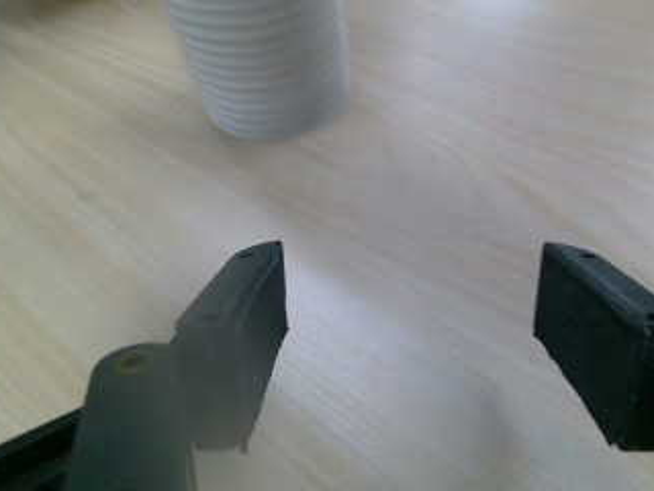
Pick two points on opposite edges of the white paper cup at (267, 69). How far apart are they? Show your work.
Physical size ~ 6.6 cm
Edge pixels: (193, 69), (348, 69)
Apparent size = 348 - 193 = 155 px
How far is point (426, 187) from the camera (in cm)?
18.1
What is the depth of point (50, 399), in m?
0.137
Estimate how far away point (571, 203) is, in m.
0.172
